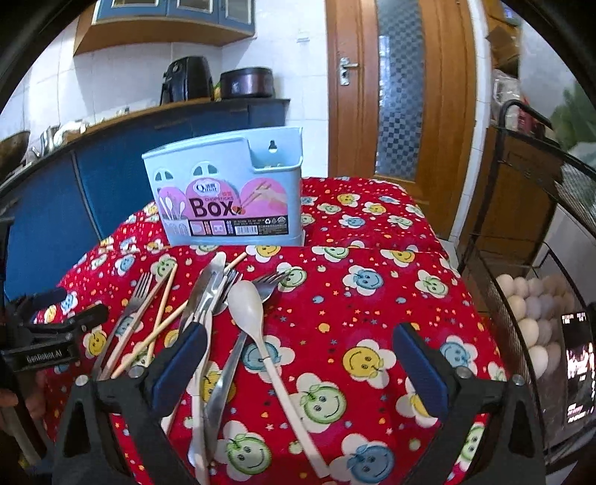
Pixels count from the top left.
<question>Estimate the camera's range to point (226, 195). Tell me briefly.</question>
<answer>Point (226, 195) lies at roughly 224 mm from the camera.</answer>
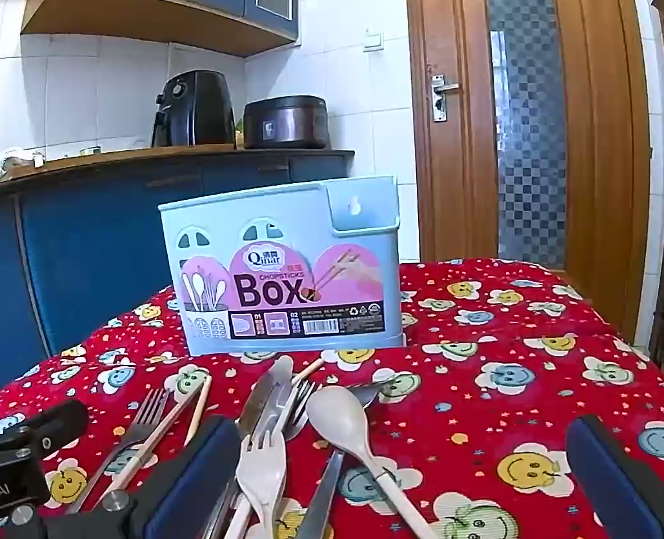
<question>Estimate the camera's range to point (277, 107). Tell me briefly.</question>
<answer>Point (277, 107) lies at roughly 1310 mm from the camera.</answer>
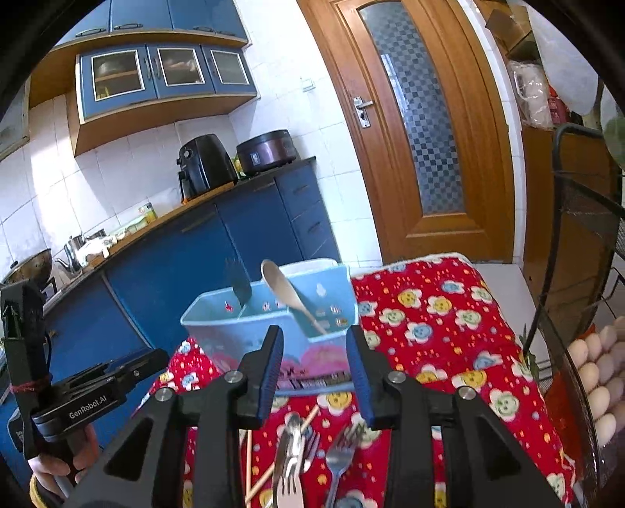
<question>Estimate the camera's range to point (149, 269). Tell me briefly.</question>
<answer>Point (149, 269) lies at roughly 577 mm from the camera.</answer>
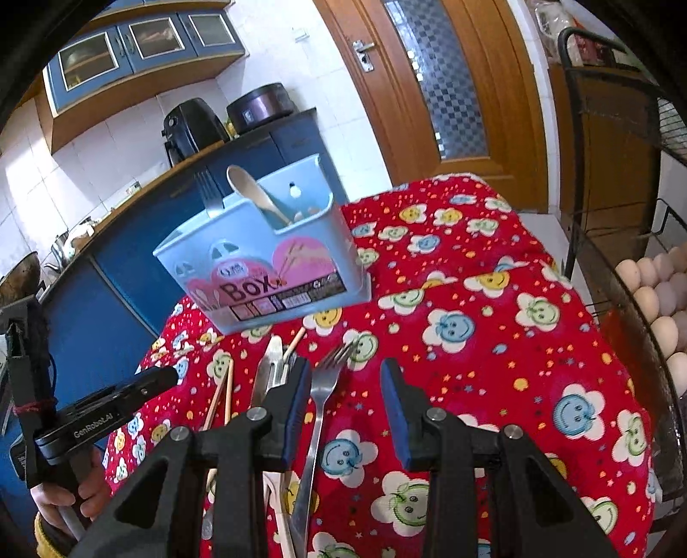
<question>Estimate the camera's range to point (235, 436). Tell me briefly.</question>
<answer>Point (235, 436) lies at roughly 64 mm from the camera.</answer>
